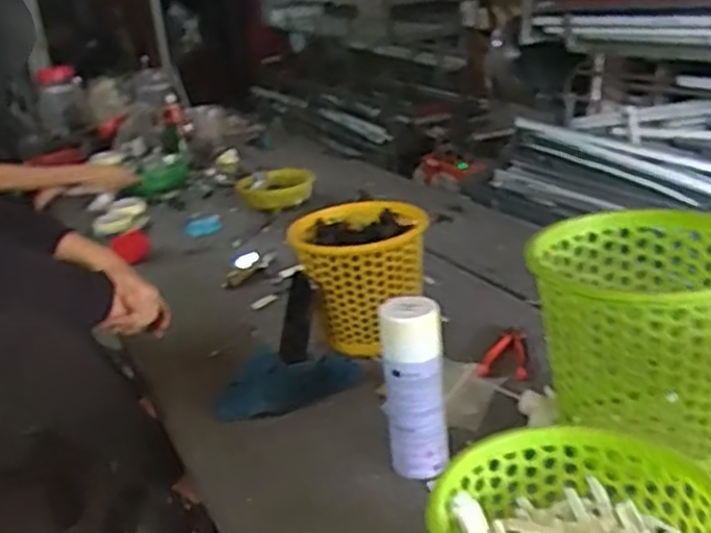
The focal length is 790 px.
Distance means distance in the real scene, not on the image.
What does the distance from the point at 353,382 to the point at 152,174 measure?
155.7cm

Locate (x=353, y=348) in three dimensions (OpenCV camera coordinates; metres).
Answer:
(-0.003, 0.129, 1.247)

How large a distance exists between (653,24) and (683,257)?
2006mm

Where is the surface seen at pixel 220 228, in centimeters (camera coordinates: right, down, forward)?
(-36.9, -10.4, 216.5)

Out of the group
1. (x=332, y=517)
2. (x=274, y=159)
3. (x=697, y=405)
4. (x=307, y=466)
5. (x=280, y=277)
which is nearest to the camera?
(x=697, y=405)

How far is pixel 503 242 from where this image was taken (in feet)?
5.096

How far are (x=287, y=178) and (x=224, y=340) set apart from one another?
35.39 inches

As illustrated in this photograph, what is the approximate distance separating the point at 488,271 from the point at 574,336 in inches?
26.32

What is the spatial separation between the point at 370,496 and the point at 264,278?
32.33 inches

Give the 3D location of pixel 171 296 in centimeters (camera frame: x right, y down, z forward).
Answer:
(-39.0, 6.3, 168.1)

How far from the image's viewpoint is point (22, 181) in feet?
7.841

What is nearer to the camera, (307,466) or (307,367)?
(307,466)

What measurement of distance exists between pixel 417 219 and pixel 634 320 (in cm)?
53.0

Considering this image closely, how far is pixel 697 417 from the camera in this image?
0.815 metres

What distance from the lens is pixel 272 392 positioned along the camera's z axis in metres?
1.141

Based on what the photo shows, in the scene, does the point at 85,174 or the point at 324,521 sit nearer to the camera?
the point at 324,521

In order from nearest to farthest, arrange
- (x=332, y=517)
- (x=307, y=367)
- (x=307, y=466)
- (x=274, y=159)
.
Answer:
(x=332, y=517) → (x=307, y=466) → (x=307, y=367) → (x=274, y=159)

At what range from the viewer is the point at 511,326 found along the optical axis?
131.6 centimetres

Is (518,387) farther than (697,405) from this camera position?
Yes

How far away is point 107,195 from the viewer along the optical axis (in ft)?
8.195

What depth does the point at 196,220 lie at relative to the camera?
225.0 centimetres

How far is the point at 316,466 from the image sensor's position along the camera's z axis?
3.279 ft

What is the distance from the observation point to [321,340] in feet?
4.151
